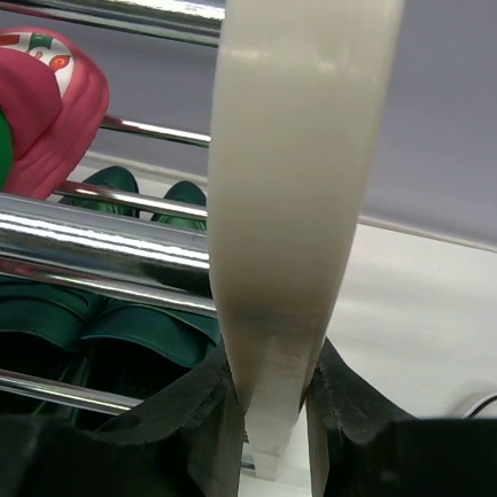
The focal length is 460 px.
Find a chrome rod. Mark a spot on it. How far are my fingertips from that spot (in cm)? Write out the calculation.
Where the fingertips would meet: pixel (276, 337), depth ~ 14.9 cm
Chrome rod: pixel (113, 247), depth ~ 12.6 cm
Ahead = object depth - fingertip depth = 12.6 - 14.9 = -2.3 cm
Right of the fingertips ~ -4.5 cm
Down from the fingertips ~ -2.8 cm
Distance = sqrt(ahead**2 + right**2 + down**2) = sqrt((-2.3)**2 + (-4.5)**2 + (-2.8)**2) = 5.8 cm
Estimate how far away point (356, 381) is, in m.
0.096
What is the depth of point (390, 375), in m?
0.421
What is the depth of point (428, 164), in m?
0.427
